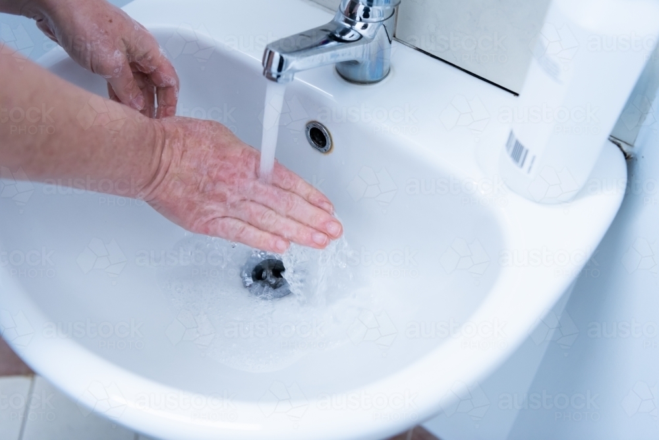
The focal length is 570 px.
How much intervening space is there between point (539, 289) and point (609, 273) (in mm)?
154

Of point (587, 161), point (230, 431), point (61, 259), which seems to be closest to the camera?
point (230, 431)

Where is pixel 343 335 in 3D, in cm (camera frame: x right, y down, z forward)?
(1, 10, 51)

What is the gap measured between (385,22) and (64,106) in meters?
0.25

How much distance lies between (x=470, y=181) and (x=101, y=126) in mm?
275

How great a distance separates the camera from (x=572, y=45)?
0.33 metres

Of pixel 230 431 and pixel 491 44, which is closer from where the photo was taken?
pixel 230 431

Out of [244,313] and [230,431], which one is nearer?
[230,431]

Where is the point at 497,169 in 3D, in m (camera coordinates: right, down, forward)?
(0.13, -0.04, 0.44)

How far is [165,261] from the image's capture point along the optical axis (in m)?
0.56

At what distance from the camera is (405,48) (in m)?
0.54

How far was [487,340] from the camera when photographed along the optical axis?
351 mm

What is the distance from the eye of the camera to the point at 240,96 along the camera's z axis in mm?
574

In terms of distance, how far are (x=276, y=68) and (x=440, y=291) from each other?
227 mm

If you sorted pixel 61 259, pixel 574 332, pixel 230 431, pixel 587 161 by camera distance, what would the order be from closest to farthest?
pixel 230 431 → pixel 587 161 → pixel 61 259 → pixel 574 332

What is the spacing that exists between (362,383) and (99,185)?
245 mm

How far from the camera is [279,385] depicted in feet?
1.48

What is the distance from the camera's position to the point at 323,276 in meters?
0.55

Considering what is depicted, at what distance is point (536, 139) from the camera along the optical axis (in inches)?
15.1

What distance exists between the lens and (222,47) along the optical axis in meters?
0.55

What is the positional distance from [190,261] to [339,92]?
8.9 inches

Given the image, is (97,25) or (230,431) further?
(97,25)

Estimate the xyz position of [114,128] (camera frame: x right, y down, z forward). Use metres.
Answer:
(-0.16, -0.07, 0.41)
